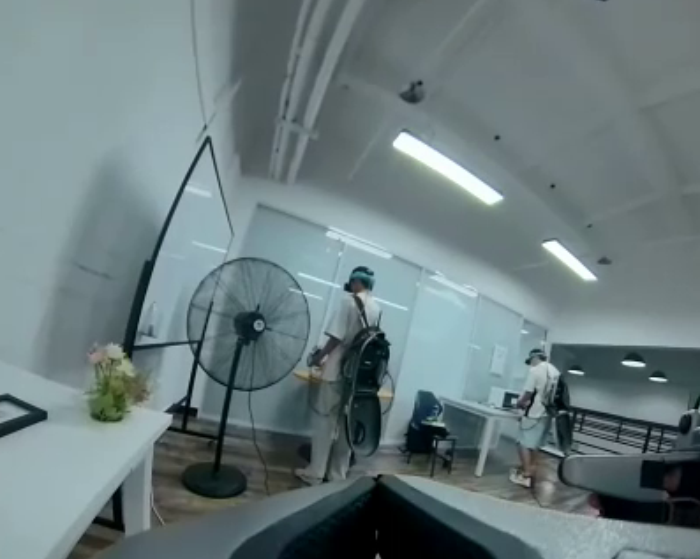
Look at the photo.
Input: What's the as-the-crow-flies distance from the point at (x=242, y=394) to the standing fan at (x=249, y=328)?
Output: 152 centimetres
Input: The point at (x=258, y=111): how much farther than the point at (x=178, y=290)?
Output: 151 centimetres
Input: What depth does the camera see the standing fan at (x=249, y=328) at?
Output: 158 centimetres
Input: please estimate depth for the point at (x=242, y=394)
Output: 265 centimetres
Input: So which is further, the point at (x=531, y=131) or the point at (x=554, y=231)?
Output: The point at (x=554, y=231)
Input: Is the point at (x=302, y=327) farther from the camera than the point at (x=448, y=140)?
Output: Nope
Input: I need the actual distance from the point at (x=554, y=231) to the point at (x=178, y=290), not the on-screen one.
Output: 483 centimetres
